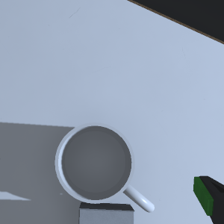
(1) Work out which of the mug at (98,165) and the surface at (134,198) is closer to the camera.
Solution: surface at (134,198)
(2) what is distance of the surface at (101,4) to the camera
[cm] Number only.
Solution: 44.0
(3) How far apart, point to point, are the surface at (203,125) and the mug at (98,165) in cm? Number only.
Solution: 12.6
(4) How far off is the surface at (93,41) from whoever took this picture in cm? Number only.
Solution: 43.4
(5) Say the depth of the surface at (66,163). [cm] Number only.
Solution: 41.2
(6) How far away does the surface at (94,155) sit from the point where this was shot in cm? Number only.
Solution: 41.4
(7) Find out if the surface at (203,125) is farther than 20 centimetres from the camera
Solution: yes
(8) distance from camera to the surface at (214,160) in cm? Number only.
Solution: 42.4
